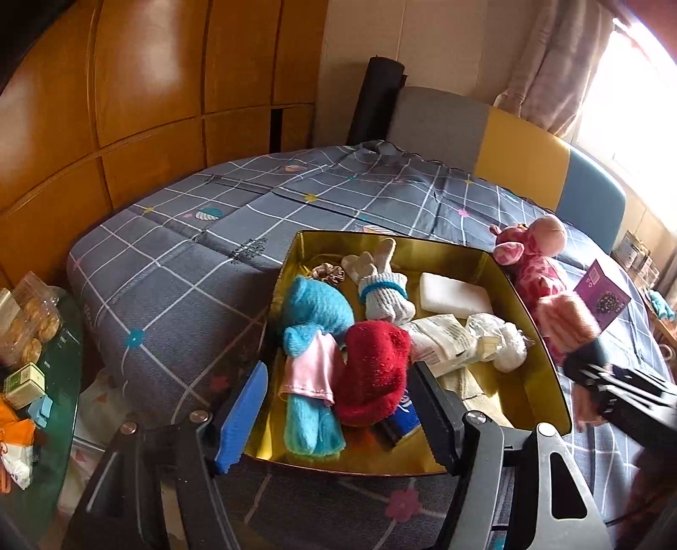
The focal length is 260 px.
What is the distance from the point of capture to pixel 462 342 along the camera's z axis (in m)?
0.208

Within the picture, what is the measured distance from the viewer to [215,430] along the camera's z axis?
0.219 ft

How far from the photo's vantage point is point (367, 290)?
0.861 ft

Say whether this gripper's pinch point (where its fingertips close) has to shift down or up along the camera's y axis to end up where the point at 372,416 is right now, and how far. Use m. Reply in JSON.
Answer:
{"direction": "down", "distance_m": 0.051}

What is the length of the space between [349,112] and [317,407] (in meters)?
1.400

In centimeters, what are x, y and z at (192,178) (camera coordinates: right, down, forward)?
(-39.9, -32.5, 59.0)

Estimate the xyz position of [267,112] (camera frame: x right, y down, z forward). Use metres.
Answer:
(-0.296, -0.782, 0.885)

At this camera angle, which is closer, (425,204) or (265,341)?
(265,341)

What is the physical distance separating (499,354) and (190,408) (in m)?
0.298

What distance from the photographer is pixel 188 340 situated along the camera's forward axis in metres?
0.242

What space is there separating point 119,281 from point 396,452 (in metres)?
0.416

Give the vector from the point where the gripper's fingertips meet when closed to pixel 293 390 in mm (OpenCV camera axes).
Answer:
(-30, 32, 42)

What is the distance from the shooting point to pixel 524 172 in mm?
711

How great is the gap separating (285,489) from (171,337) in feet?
0.637

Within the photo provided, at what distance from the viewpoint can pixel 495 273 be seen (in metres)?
0.307

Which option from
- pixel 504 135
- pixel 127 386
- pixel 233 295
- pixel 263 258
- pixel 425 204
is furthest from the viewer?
pixel 504 135

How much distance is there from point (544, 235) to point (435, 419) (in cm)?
41.7

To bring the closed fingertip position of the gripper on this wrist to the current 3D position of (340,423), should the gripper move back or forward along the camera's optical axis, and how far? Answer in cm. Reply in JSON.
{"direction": "forward", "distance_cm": 5.2}

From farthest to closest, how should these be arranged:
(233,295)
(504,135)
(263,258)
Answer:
1. (504,135)
2. (263,258)
3. (233,295)

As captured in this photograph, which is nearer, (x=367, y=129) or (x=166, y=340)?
(x=166, y=340)

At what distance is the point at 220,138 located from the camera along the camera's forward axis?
0.757 meters

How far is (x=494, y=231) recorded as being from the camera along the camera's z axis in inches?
16.31

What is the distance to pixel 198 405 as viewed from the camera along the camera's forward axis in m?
0.193

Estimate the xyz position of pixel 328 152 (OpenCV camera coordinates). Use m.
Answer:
(-0.024, -0.467, 0.764)

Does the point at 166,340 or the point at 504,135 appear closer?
the point at 166,340

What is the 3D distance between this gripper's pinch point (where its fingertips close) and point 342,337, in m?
0.096

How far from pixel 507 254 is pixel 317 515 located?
14.04 inches
